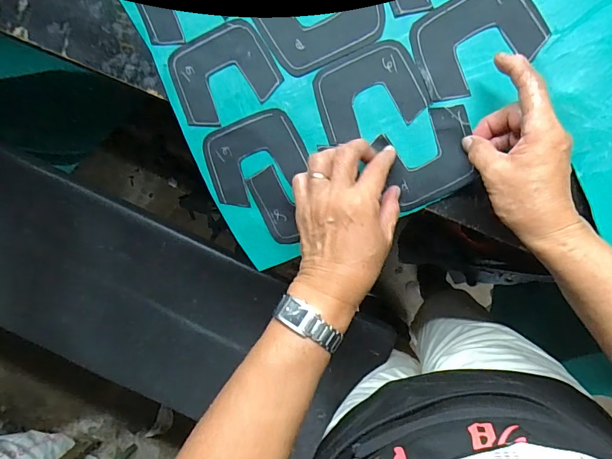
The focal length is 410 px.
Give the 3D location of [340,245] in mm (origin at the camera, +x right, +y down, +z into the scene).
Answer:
(28, 13, 323)

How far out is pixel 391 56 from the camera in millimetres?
374

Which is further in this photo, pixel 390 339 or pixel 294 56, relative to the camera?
pixel 390 339

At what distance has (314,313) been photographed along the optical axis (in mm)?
314

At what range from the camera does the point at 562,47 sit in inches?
13.77

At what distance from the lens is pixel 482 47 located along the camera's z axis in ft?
1.19

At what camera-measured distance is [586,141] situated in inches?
13.91

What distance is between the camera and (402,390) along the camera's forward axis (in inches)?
13.62

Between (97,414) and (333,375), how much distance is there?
1.03 metres

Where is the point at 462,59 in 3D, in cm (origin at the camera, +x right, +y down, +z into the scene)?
(14.4, -15.5, 36.6)

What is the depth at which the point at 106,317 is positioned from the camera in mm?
679

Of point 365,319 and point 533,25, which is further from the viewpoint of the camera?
point 365,319

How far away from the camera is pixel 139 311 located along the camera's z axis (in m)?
0.68

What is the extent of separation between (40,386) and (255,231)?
4.297 ft

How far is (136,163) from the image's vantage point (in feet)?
3.71

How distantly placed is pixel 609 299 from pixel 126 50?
0.46 metres

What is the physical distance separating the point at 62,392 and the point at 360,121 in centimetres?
140.2

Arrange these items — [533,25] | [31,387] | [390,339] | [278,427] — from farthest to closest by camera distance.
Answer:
[31,387] → [390,339] → [533,25] → [278,427]

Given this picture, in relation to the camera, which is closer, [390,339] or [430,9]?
[430,9]

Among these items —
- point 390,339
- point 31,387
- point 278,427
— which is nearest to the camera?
point 278,427

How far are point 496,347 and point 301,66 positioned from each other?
39.1 cm

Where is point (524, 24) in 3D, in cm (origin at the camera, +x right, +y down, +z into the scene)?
(19.6, -18.3, 35.4)

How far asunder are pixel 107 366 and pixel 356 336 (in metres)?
0.41
